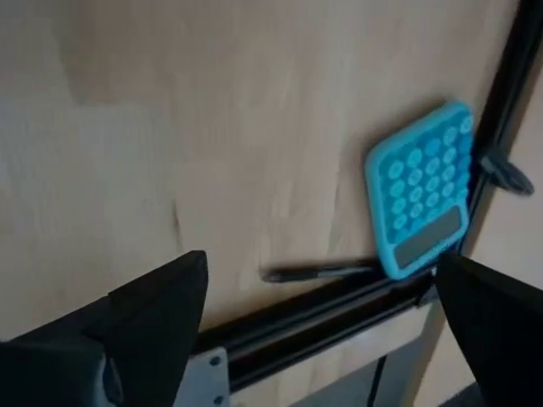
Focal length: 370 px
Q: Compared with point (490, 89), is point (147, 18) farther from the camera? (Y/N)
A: N.
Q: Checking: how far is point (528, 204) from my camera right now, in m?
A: 0.434 m.
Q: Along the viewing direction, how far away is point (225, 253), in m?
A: 0.267 m.
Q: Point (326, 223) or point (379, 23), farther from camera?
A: Point (326, 223).
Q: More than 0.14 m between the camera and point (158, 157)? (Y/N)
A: Y.
